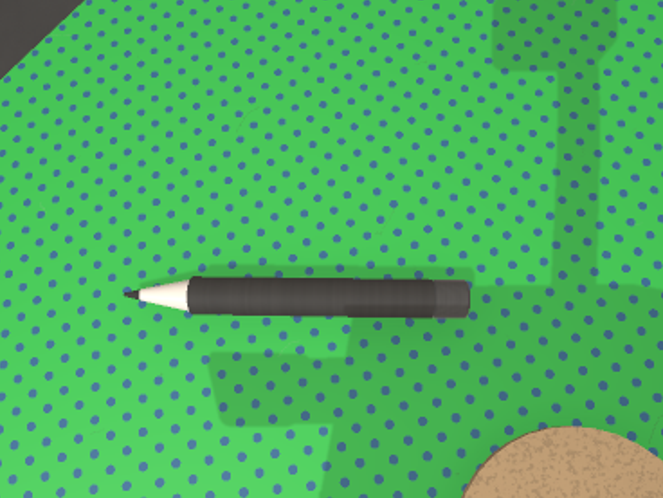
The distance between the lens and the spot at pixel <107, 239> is 8.3 inches.
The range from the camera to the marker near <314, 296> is 7.2 inches.
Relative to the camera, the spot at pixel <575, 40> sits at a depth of 8.9 inches.
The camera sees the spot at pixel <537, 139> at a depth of 8.4 inches.
